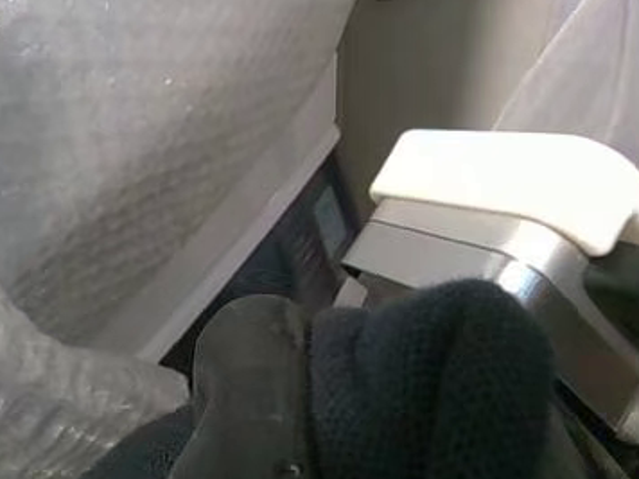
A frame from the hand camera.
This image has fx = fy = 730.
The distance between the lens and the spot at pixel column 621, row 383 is 103 mm.
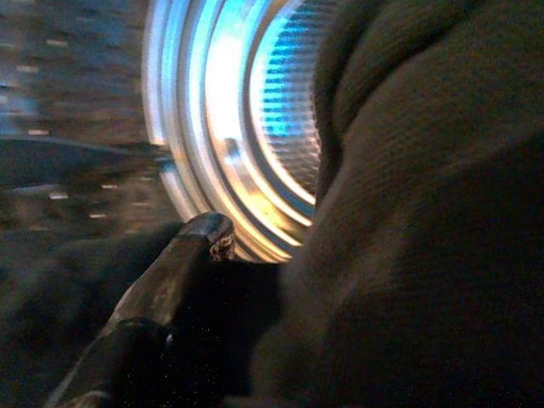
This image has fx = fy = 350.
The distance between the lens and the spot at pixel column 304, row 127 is 494 mm.
